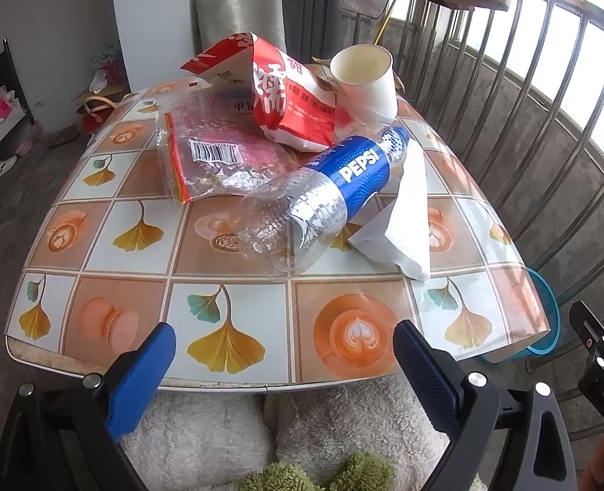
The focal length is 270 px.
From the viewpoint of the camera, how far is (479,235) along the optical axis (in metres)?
0.25

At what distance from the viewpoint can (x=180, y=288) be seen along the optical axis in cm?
19.8

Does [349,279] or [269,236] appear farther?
[349,279]

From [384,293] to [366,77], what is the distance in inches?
8.53

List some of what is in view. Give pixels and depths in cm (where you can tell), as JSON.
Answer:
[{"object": "tipped white paper cup", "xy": [367, 79], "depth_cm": 24.0}, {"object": "patterned table", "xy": [239, 314], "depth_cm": 19.0}, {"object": "clear crinkled wrapper", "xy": [213, 163]}, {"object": "white tissue", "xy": [402, 221], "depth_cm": 21.1}, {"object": "red snack bag", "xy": [288, 98], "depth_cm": 22.5}, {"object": "empty Pepsi bottle", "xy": [319, 194], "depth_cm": 18.6}]

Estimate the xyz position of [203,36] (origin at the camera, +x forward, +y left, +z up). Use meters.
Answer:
(0.677, 0.323, 0.718)

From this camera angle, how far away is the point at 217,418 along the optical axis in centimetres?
21.1

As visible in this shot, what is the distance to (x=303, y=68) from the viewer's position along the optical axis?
9.31 inches

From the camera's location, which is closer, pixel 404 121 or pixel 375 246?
pixel 375 246

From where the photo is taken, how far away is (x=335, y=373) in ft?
0.56

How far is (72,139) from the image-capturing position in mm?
1178

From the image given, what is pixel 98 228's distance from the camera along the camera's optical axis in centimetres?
22.4

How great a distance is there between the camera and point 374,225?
0.738 ft

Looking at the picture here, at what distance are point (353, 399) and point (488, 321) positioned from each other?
0.14 m

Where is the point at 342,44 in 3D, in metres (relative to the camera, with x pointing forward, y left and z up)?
(0.845, -0.173, 0.790)

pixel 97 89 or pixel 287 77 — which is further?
pixel 97 89

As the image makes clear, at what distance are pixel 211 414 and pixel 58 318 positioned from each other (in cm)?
16.9

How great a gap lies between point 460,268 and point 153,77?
112.3 cm
